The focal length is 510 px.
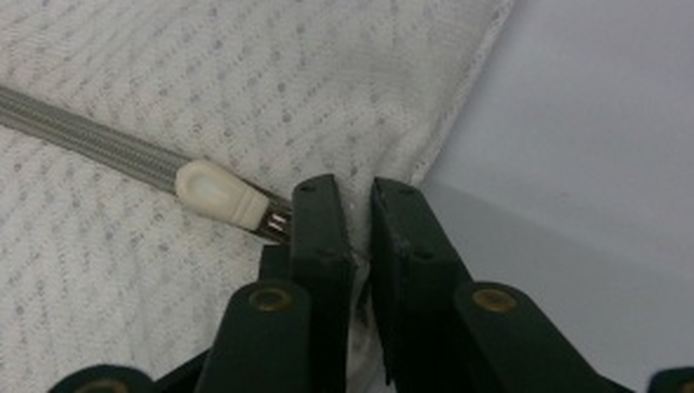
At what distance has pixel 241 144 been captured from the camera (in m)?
0.107

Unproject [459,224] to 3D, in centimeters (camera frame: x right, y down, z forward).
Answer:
(2.9, 0.7, 13.6)

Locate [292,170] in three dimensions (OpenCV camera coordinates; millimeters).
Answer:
(-12, -5, 107)

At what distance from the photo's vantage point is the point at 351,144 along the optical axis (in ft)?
0.346

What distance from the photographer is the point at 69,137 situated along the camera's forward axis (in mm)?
119

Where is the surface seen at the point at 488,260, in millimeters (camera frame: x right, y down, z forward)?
(36, 16, 136)

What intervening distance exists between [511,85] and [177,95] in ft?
0.284

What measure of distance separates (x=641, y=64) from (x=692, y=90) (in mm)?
14

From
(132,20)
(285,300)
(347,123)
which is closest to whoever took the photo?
(285,300)

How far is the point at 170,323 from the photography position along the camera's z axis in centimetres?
11.3

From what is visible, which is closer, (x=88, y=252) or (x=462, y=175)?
(x=88, y=252)

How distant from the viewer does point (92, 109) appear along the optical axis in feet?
0.383

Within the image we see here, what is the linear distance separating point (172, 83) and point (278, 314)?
0.266ft

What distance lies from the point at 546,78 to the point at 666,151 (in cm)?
3.6

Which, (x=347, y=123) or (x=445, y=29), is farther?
(x=445, y=29)

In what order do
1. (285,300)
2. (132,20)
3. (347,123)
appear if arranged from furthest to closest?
(132,20) → (347,123) → (285,300)

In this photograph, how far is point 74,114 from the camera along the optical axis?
4.66 inches

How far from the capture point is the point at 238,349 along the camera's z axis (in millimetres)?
60

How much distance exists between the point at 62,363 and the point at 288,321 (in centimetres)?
7.9

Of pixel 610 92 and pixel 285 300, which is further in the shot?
pixel 610 92

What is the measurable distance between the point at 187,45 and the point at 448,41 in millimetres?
67

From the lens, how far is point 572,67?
0.139m

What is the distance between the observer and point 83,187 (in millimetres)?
118
